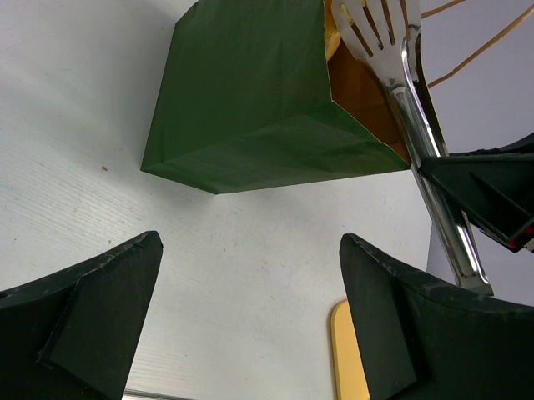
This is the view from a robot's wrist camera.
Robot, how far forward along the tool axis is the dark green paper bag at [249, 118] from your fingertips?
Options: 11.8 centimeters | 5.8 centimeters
11.8 centimeters
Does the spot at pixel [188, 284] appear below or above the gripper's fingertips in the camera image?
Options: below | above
below
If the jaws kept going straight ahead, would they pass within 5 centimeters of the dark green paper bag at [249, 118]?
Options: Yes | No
Yes
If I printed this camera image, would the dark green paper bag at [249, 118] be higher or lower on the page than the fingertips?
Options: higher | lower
higher
